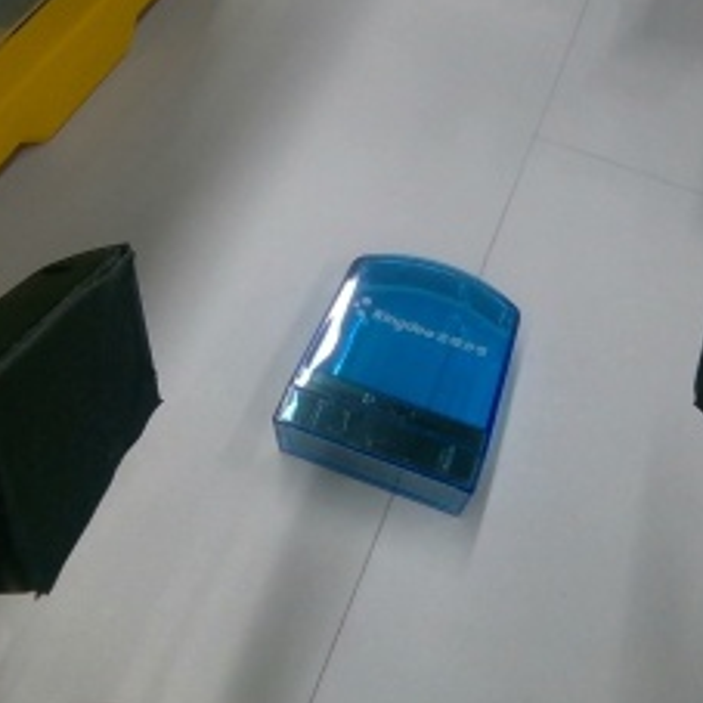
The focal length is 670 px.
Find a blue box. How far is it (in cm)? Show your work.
Location: (401, 382)
Edges: (364, 483), (446, 265)
Size in pixels = sqrt((446 - 364)**2 + (483 - 265)**2) = 233 px
Actual size ~ 6.1 cm
Depth = focal length * actual size / size in pixels = 670 * 6.1 / 233 = 17.5 cm
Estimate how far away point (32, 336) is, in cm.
7.3
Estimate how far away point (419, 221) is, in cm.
21.3
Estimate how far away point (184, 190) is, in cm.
21.4
